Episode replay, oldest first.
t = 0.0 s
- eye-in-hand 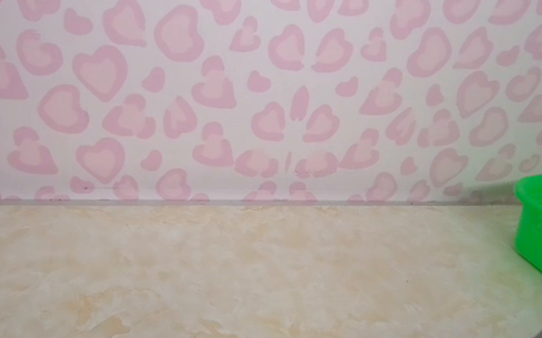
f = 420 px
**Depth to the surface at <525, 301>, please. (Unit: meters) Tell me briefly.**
0.628 metres from the camera.

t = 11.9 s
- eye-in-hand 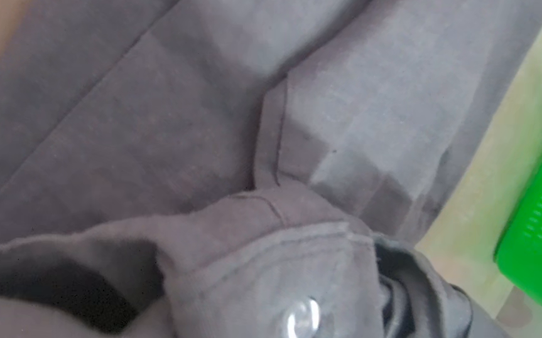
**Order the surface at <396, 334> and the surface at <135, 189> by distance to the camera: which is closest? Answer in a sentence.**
The surface at <135, 189> is closer to the camera.

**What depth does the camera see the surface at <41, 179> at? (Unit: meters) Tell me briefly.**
Estimated at 0.110 metres.

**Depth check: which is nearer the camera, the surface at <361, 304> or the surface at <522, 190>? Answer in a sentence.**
Pretty sure it's the surface at <361, 304>.

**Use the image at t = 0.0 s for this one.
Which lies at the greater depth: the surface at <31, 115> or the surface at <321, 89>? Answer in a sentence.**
The more distant is the surface at <321, 89>.

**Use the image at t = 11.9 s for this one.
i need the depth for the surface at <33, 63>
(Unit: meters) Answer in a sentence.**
The surface at <33, 63> sits about 0.102 metres away.

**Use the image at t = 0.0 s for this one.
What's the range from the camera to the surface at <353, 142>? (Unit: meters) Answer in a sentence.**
I'd estimate 0.739 metres.

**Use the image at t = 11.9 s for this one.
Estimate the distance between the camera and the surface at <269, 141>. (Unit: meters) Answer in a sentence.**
Its depth is about 0.147 metres.

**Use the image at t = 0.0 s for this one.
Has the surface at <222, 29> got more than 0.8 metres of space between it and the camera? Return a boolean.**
False

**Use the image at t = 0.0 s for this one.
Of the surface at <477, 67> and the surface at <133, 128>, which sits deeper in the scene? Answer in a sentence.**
It's the surface at <477, 67>.

